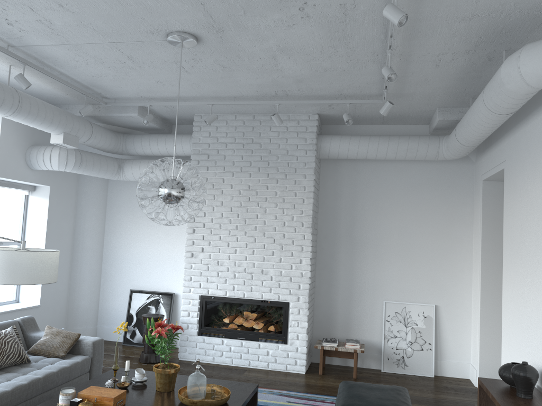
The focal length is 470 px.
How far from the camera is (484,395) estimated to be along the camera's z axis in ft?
11.9

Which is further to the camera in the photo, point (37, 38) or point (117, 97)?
point (117, 97)

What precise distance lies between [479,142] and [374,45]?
69.5 inches

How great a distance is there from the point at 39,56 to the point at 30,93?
1.44 m

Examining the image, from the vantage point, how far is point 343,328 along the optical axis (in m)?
6.21

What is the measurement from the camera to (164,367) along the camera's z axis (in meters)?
3.64

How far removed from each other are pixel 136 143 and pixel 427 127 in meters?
3.96

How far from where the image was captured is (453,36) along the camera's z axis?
3572 mm

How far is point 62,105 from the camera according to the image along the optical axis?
6176 mm

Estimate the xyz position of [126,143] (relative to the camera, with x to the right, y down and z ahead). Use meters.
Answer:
(-2.02, -0.83, 6.56)

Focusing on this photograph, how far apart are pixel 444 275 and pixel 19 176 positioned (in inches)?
215

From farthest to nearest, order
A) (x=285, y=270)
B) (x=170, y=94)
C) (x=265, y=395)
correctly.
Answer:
(x=285, y=270) → (x=170, y=94) → (x=265, y=395)

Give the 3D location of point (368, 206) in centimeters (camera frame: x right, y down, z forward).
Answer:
(130, 5, 628)

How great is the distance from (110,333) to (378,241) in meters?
4.08

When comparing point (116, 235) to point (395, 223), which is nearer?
point (395, 223)

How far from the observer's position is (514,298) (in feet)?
13.9

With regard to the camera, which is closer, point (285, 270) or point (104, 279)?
point (285, 270)

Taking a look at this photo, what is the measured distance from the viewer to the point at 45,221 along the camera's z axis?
6259 mm

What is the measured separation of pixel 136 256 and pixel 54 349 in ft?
8.40

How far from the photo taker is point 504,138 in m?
4.72

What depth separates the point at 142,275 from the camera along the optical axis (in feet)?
22.5

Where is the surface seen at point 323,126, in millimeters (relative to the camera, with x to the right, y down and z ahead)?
(722, -1066, 6499)

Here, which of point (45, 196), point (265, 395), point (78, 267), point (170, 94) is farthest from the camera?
point (78, 267)
